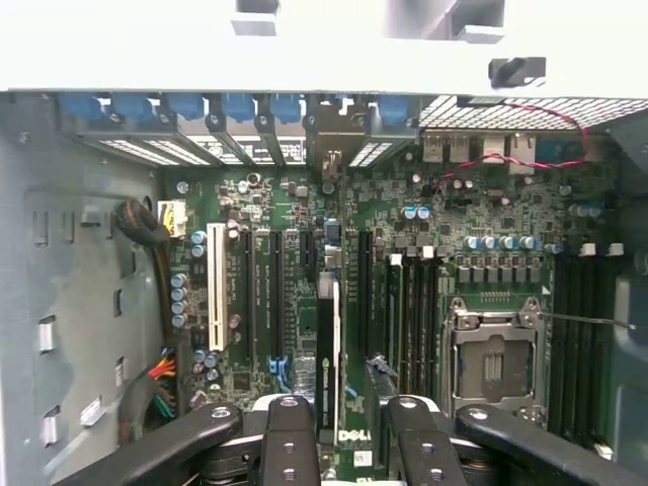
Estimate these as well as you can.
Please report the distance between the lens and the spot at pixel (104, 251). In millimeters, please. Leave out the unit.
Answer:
204
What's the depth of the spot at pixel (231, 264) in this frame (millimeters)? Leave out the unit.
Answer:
277
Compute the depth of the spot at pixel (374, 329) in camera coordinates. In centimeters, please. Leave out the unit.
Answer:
28.2
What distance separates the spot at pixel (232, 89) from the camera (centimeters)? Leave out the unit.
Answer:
12.6
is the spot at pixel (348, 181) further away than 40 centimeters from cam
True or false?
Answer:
False
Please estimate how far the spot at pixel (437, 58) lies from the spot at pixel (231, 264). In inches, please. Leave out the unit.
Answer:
7.7
